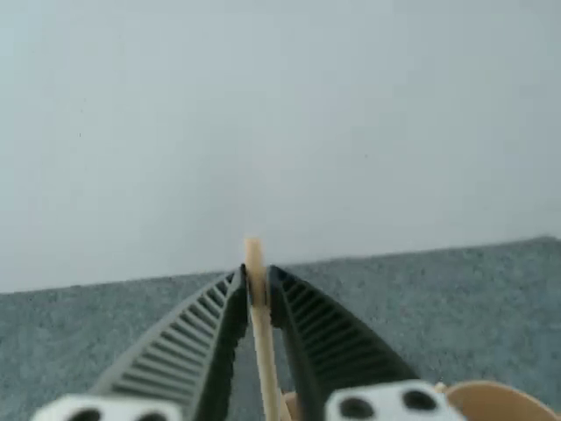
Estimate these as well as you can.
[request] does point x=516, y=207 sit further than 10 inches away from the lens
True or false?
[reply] True
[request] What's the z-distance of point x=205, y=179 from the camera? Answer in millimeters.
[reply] About 364 millimeters.
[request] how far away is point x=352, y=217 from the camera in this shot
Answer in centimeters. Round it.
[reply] Around 46 centimeters.
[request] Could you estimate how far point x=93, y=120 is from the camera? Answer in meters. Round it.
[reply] Around 0.30 meters.
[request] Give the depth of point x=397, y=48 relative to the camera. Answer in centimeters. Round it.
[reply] I'd say 33 centimeters.
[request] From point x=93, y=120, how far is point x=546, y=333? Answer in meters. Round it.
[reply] Close to 0.55 meters.
